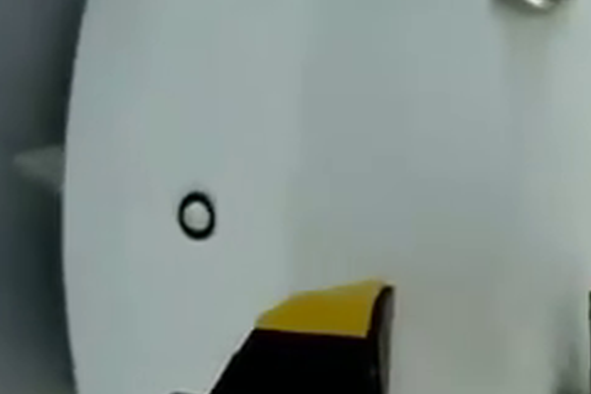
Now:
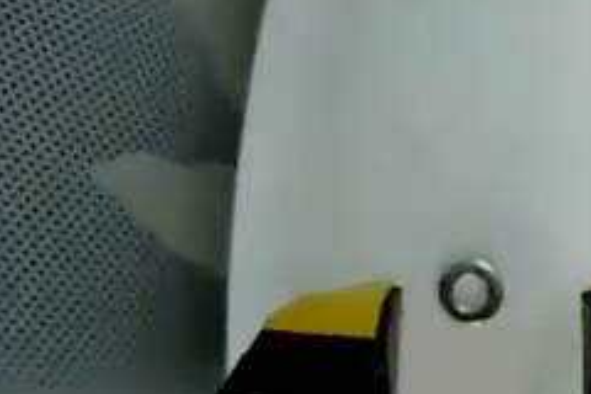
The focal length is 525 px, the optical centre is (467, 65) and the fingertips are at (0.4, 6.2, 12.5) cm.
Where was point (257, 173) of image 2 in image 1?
[90, 172]
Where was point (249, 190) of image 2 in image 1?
[80, 187]
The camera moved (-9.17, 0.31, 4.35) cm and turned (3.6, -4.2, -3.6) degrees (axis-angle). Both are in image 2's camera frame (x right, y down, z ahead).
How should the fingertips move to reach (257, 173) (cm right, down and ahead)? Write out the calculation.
Same point in image 1: (90, 172)
Lens distortion: too large to triangulate
Depth ≈ 15.5 cm
Right of the camera ≈ -6.7 cm
Down from the camera ≈ 3.4 cm
Offset = (right, down, depth) - fingertips = (-6.7, 3.4, 15.5) - (0.4, 6.2, 12.5) = (-7.1, -2.8, 3.0) cm
Is that point where the fingertips would close? no
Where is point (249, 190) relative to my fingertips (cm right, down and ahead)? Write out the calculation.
Same point in image 1: (80, 187)
Lens distortion: too large to triangulate
Depth ≈ 15.3 cm
Right of the camera ≈ -6.9 cm
Down from the camera ≈ 4.0 cm
Offset = (right, down, depth) - fingertips = (-6.9, 4.0, 15.3) - (0.4, 6.2, 12.5) = (-7.3, -2.2, 2.8) cm
Is that point where the fingertips would close? no
